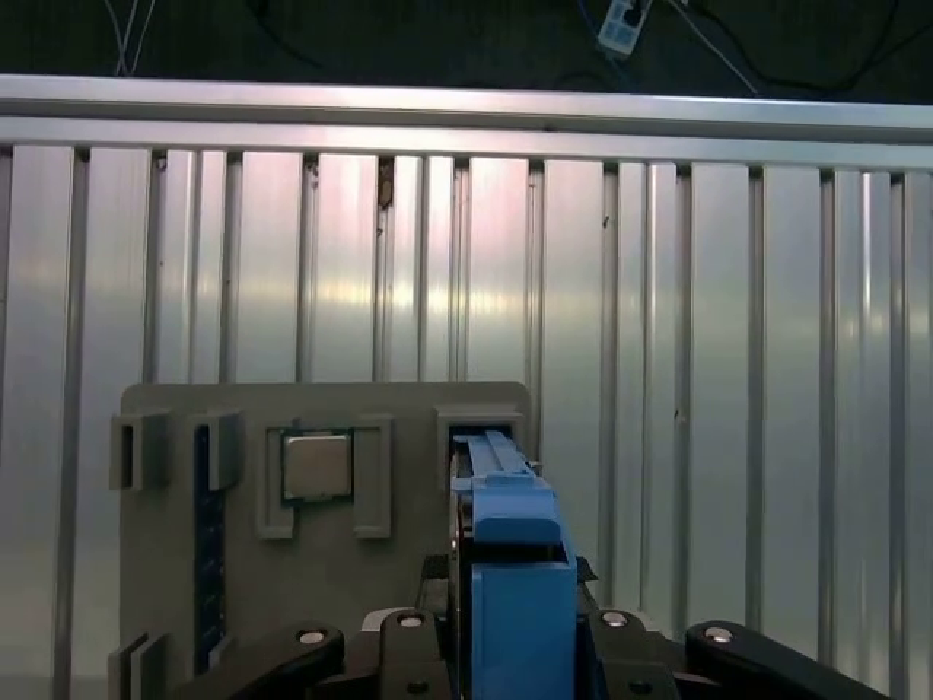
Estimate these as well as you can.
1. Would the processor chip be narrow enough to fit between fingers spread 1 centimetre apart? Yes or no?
no
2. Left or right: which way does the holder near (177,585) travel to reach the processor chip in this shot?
right
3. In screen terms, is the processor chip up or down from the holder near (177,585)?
up
